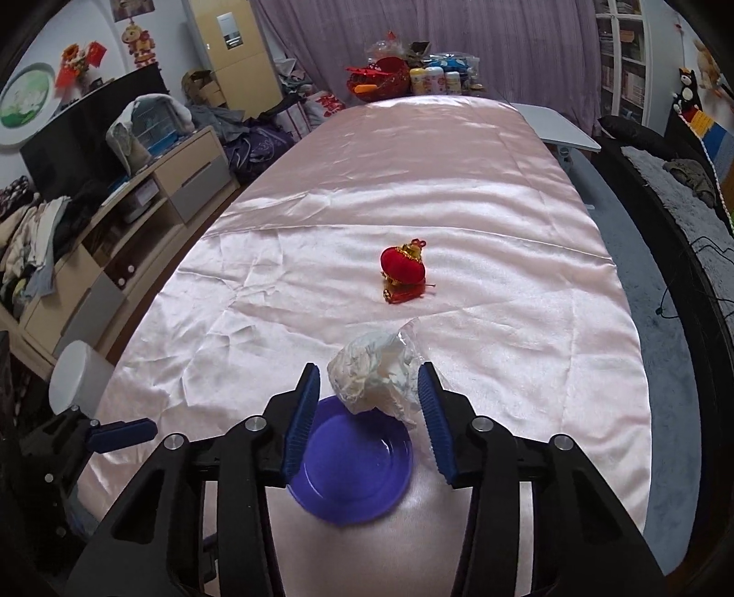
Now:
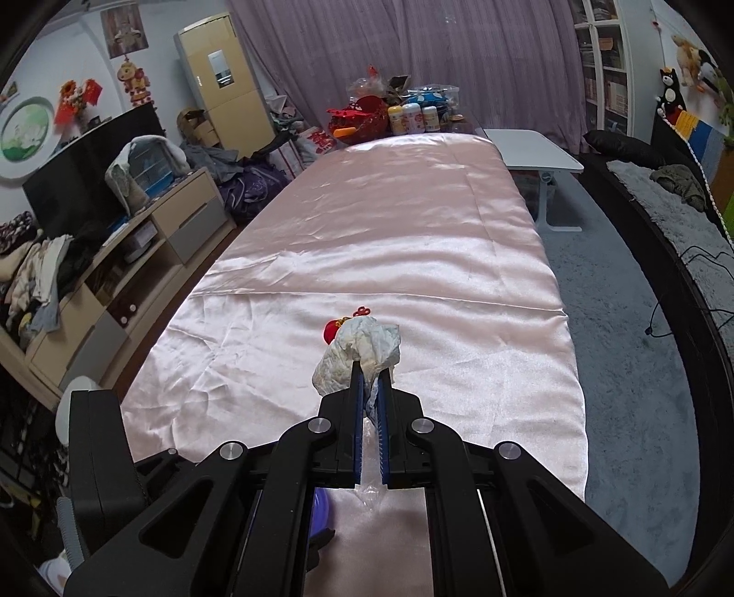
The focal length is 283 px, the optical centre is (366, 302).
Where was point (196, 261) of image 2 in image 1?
[197, 221]
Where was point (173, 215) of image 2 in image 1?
[175, 173]
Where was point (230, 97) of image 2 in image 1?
[238, 58]
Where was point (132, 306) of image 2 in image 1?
[130, 267]
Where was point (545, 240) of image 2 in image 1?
hidden
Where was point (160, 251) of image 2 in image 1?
[161, 211]
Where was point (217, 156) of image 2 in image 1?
[222, 116]
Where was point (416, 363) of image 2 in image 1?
[484, 296]
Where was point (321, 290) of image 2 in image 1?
[365, 223]
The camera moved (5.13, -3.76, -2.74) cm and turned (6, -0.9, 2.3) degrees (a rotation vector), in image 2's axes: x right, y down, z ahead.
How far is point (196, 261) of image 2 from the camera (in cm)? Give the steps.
Same point in image 1: (197, 221)
Lens distortion: too large to triangulate
Estimated depth ≈ 141.9 cm
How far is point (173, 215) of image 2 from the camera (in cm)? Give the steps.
Same point in image 1: (175, 173)
Lens distortion: too large to triangulate
Estimated depth ≈ 122.1 cm
